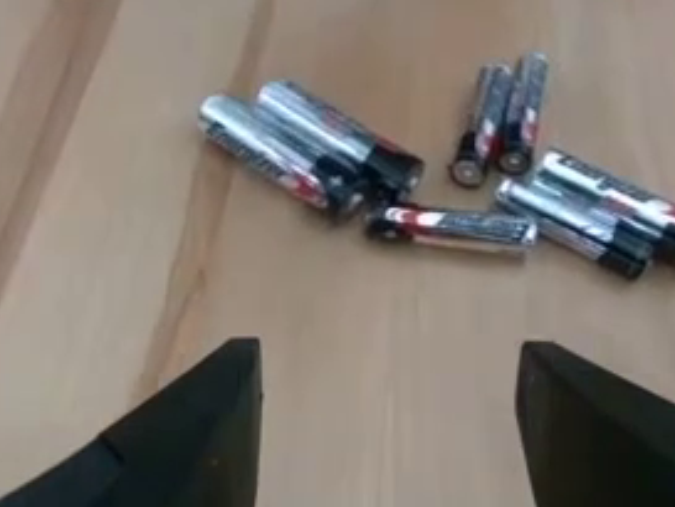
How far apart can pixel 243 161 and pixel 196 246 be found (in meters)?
0.030

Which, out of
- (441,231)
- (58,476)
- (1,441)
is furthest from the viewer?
(441,231)

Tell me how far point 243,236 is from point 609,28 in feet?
0.484

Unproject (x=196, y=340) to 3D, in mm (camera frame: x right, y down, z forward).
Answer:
(-33, 20, 188)

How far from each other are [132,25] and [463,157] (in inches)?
4.35

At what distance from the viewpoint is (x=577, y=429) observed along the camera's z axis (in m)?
0.088

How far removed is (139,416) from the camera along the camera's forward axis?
0.258 ft

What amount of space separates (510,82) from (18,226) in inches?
5.73

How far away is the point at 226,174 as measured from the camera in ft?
0.711

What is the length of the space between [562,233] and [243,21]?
0.119 m

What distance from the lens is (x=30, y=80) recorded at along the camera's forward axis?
0.752ft

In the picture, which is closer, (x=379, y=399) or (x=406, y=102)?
(x=379, y=399)

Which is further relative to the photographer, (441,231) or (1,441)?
(441,231)

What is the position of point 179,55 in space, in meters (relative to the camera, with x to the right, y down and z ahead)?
(-0.048, -0.060, 0.240)

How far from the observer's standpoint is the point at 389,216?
0.205m

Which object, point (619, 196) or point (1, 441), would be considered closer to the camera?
point (1, 441)

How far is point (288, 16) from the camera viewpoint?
25.5 centimetres

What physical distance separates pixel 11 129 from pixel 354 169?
0.095 meters

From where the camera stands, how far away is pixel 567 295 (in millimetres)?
205

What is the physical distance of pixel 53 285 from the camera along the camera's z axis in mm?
192

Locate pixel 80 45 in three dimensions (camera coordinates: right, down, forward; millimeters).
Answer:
(-78, -63, 239)

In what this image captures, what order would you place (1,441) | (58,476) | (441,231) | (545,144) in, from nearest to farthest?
(58,476)
(1,441)
(441,231)
(545,144)

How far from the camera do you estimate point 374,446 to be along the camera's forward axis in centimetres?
17.8
